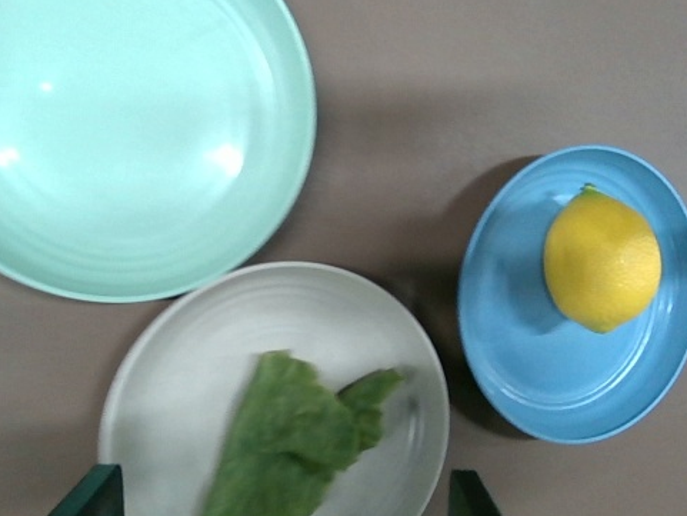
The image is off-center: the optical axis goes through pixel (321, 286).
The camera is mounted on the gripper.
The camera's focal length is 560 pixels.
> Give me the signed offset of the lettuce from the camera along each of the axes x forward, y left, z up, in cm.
31.2, 1.8, -9.0
